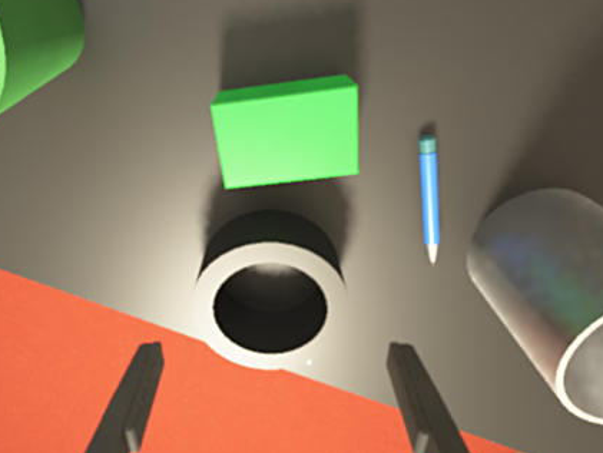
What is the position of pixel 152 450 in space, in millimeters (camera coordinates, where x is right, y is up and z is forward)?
(-679, -1018, 1810)

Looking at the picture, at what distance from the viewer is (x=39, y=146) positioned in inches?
10.34

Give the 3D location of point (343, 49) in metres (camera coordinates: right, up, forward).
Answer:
(0.022, 0.101, 0.252)

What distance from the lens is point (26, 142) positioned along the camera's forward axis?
0.261 metres

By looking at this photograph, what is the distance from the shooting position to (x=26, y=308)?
1.423m

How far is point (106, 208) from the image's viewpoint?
28.5cm

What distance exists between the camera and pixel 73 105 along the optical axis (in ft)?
0.830

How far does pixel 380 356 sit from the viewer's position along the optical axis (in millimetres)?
362

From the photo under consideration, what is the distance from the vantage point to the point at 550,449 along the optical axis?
42.9cm

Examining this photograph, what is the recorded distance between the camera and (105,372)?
1581 millimetres
